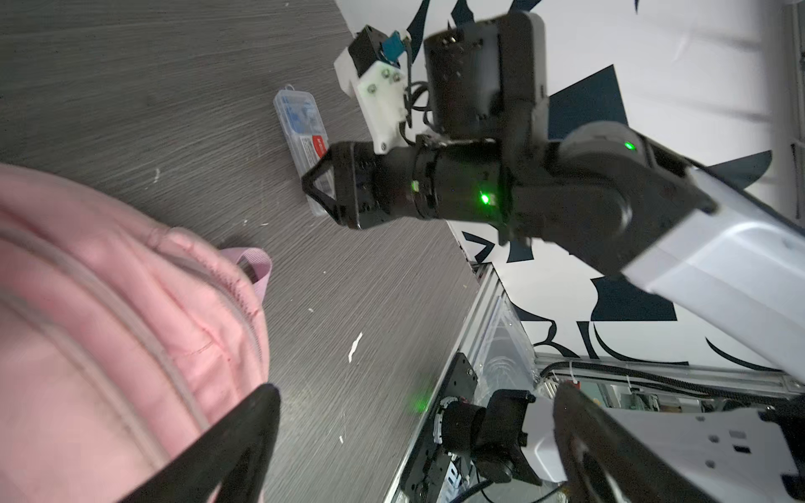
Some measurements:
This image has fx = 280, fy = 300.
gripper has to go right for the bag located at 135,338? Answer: No
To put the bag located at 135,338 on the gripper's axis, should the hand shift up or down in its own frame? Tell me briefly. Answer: Go down.
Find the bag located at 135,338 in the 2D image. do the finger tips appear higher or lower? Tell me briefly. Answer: The finger tips are lower in the 2D image.
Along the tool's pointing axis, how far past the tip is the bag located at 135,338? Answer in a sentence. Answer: The remaining forward travel before the fingers are even with the bag located at 135,338 is 0.056 meters.
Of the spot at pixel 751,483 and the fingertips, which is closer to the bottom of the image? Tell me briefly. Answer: The spot at pixel 751,483 is nearer the bottom of the image than the fingertips.
